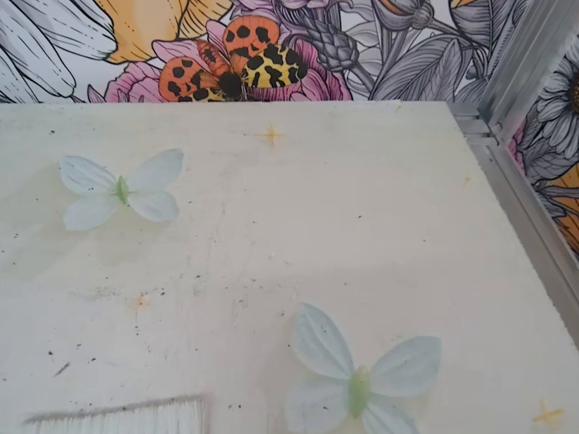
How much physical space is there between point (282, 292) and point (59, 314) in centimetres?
15.2

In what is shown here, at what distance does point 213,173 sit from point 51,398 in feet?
0.655

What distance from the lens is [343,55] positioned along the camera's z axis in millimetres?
416

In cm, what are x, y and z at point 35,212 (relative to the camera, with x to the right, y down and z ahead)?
(-20.1, -0.2, 30.6)

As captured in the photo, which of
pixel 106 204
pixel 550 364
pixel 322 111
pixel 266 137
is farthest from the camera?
pixel 322 111

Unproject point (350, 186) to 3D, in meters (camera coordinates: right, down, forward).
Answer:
(0.055, -0.023, 0.350)

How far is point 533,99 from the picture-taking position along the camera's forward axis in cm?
43.7

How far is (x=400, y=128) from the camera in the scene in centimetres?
40.6

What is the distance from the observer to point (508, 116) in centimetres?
45.9

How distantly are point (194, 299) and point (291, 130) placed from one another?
194 millimetres

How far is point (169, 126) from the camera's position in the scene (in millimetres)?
380

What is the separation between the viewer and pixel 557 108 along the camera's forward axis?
40.8 centimetres

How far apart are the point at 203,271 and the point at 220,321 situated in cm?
4.1

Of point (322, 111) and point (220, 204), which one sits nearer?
point (220, 204)

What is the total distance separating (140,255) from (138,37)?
20.5 centimetres

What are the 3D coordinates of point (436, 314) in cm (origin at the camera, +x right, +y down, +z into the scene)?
(10.8, 6.9, 27.6)

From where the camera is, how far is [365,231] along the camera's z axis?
31.9 centimetres

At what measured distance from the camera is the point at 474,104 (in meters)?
0.477

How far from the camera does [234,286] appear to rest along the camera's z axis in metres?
0.277

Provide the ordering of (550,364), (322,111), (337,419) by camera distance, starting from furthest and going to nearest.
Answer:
(322,111) → (550,364) → (337,419)

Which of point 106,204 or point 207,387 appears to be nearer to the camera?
point 207,387

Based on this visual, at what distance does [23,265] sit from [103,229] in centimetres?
5.8

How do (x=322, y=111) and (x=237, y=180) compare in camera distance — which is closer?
(x=237, y=180)
